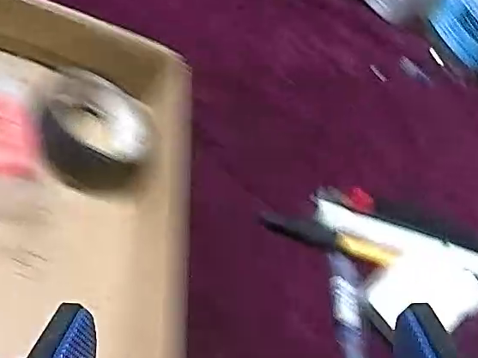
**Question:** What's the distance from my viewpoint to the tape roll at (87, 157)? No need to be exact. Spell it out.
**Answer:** Twenty-three centimetres.

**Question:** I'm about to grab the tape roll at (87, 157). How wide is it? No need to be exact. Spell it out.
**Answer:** Six centimetres.

